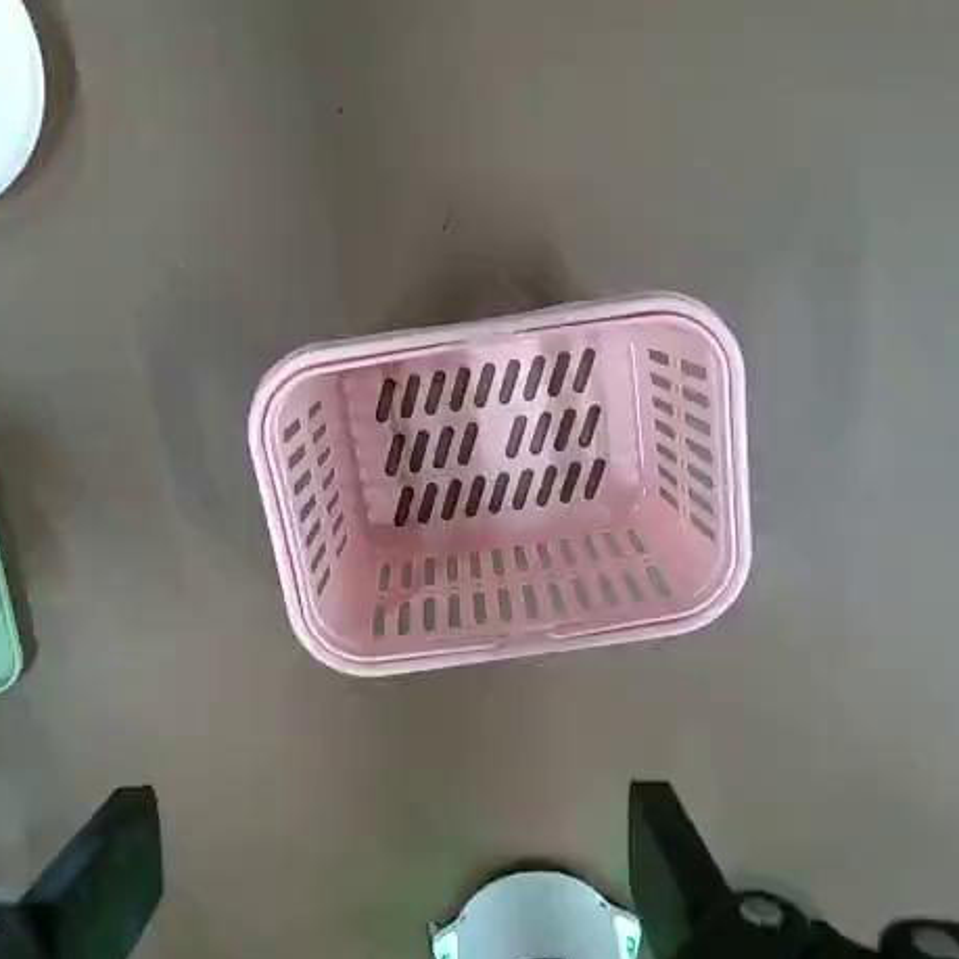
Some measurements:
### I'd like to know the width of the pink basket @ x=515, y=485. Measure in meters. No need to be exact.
0.19 meters.

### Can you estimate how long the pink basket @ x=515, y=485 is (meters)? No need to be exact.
0.27 meters.

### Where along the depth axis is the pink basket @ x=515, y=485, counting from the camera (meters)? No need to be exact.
0.61 meters.

